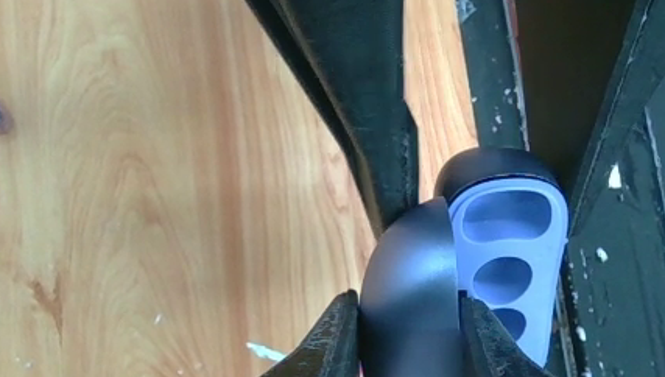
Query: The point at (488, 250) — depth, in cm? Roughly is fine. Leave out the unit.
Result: 14
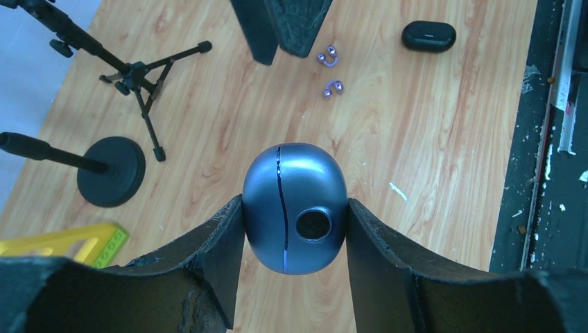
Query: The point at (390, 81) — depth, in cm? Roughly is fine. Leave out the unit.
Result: 40
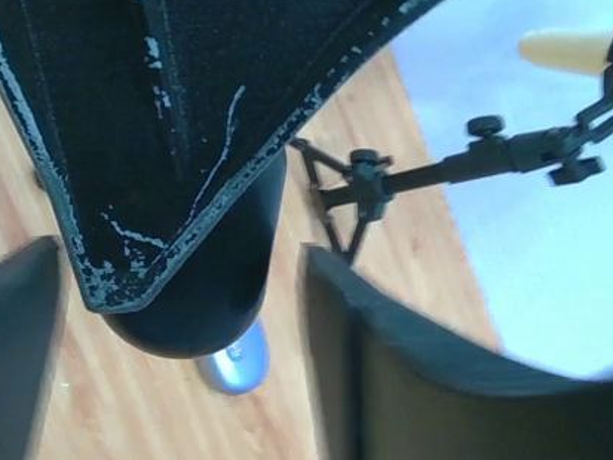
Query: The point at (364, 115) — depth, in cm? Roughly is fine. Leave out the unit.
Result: 58
